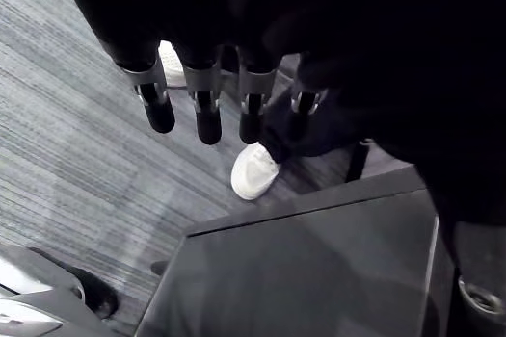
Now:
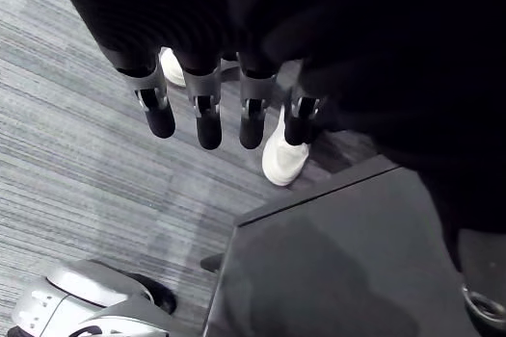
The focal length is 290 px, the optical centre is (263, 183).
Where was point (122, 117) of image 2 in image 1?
[92, 105]
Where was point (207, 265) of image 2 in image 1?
[156, 269]
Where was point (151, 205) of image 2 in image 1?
[108, 199]
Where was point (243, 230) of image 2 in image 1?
[193, 240]
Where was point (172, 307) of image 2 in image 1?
[112, 308]
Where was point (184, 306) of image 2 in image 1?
[127, 309]
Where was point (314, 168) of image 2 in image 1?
[282, 187]
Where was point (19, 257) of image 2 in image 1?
out of view
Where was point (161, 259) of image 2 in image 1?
[109, 257]
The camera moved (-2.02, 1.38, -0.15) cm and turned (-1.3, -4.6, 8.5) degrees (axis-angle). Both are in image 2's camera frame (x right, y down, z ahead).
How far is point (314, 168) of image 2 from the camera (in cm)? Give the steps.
Match in image 1: (282, 187)
Lens distortion: small
Without the rotation = (282, 187) rotated by (1.3, 4.6, -8.5) degrees = (305, 176)
Disparity in x = 305 - 314 = -9 px, too small to triangulate
Depth by eye: about 73.9 cm
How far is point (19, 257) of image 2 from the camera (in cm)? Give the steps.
Match in image 1: out of view, so can't triangulate
Depth by eye: about 49.4 cm
